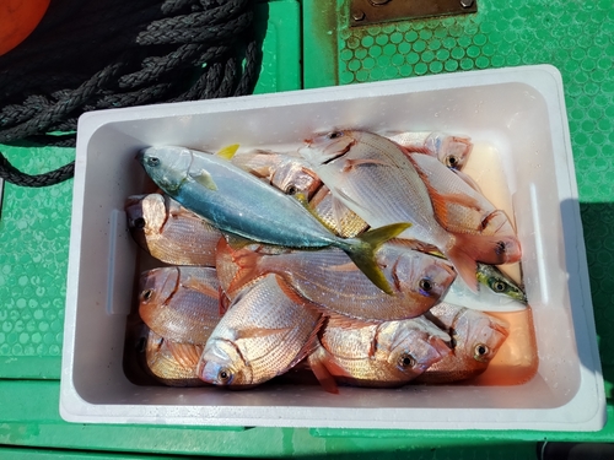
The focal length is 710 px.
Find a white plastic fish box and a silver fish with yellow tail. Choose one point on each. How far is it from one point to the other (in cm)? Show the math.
White plastic fish box: at (292, 120), depth ≈ 93.3 cm
Silver fish with yellow tail: at (253, 205), depth ≈ 89.5 cm
Gap in the image plane ≈ 12.3 cm
Depth gap = 93.3 - 89.5 = 3.8 cm
Distance = sqrt(gap in the image plane^2 + depth gap^2) = sqrt(12.3^2 + 3.8^2) = 12.9 cm
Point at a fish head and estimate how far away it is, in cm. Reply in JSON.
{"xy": [410, 347], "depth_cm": 87.3}
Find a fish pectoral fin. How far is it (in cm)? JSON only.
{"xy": [259, 333], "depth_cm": 86.7}
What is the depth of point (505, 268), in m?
0.942
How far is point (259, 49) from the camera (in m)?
1.106
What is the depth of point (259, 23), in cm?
111.7
